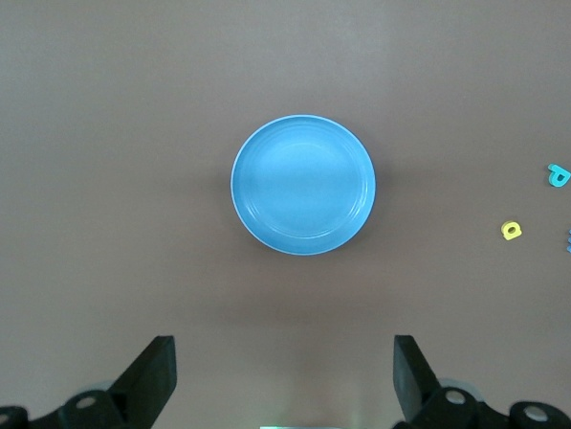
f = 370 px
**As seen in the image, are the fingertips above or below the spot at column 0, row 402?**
Above.

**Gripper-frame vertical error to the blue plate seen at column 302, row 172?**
Up by 2.9 inches.

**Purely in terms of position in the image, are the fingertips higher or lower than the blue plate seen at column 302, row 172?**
Lower.

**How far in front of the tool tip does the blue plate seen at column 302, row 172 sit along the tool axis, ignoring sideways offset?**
14.3 inches.

